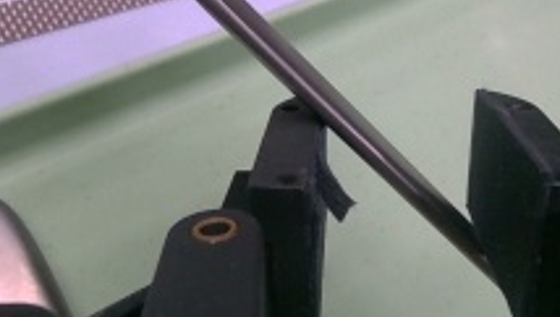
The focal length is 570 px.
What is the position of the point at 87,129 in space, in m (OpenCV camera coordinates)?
(-0.044, -0.007, 0.137)

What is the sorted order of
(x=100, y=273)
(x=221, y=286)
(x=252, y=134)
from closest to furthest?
(x=221, y=286)
(x=100, y=273)
(x=252, y=134)

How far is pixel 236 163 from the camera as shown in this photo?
144 millimetres

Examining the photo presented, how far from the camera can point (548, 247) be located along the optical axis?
75mm

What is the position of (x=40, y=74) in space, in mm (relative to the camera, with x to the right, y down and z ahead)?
(-58, -21, 146)

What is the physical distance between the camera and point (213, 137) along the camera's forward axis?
0.480ft

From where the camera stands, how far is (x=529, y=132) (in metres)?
0.08

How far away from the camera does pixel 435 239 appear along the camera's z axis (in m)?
0.15

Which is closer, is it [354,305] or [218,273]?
[218,273]

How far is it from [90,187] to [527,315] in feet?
0.32

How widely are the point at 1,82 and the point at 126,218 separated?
0.05 meters

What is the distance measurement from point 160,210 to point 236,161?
0.02 meters

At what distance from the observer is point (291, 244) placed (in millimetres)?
77

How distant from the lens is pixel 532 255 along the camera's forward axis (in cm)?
7.6

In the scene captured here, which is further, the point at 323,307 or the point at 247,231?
the point at 323,307

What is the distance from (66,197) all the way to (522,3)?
0.554ft

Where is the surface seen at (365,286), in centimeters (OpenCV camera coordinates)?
(2.1, 3.1, 13.8)

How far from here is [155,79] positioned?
0.14 m

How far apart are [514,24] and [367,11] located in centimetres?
6.0

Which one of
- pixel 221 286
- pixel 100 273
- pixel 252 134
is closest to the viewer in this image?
pixel 221 286

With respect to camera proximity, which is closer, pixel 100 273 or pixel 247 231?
pixel 247 231

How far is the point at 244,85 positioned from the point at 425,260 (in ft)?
0.22

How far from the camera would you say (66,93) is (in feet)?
0.43
